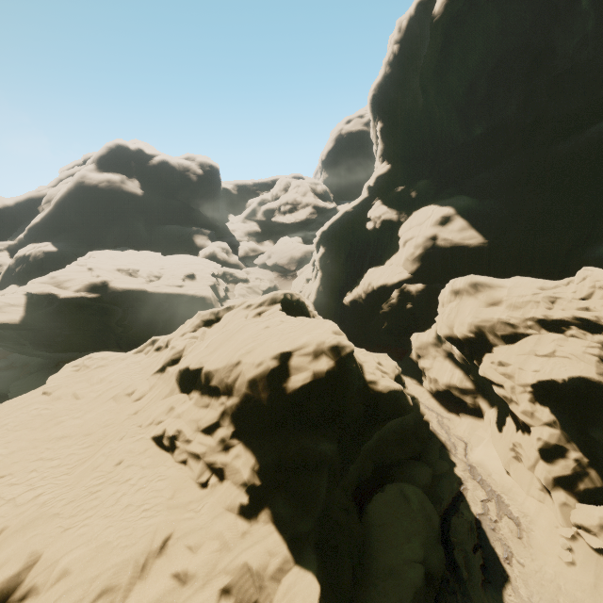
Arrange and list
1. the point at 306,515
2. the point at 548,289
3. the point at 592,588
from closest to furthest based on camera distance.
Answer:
the point at 306,515, the point at 592,588, the point at 548,289

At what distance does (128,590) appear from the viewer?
809 centimetres

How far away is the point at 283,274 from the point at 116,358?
59624 mm

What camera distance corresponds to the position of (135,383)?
16812mm

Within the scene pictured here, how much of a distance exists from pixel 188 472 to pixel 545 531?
54.3 feet

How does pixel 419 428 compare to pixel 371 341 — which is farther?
pixel 371 341

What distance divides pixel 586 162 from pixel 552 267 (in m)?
11.4

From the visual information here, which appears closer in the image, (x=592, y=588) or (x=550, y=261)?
(x=592, y=588)

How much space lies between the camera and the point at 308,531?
9695 mm

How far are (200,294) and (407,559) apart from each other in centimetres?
4039

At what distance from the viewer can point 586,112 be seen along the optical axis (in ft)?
103

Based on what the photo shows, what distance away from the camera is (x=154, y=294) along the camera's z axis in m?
43.9

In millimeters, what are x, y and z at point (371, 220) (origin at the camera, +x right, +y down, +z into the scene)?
(9393, -10905, 40344)

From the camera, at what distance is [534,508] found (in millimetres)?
15289

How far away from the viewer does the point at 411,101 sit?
38469mm

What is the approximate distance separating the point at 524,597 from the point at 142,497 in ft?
51.3

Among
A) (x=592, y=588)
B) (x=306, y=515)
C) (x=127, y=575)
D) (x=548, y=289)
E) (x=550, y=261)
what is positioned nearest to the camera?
(x=127, y=575)

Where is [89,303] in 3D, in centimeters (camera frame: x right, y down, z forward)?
(-2859, 32, 4075)

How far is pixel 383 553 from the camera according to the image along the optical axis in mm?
12406

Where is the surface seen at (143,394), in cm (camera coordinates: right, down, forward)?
(-850, 500, 1623)

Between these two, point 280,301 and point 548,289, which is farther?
point 548,289

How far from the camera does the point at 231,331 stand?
15688mm

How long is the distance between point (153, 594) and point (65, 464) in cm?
770
